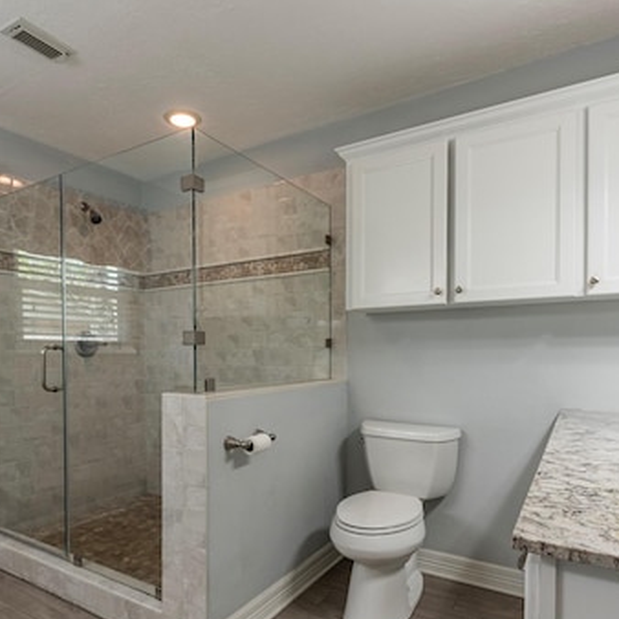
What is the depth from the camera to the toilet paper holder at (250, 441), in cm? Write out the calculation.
Opposite edges: (223, 448), (276, 436)
Real span across the view ~ 20.4 cm
Span in the image = sqrt((276 - 223)**2 + (448 - 436)**2) = 54 px
Focal length ~ 460 px
Depth = focal length * real span / span in the image = 460 * 20.4 / 54 = 173.8 cm
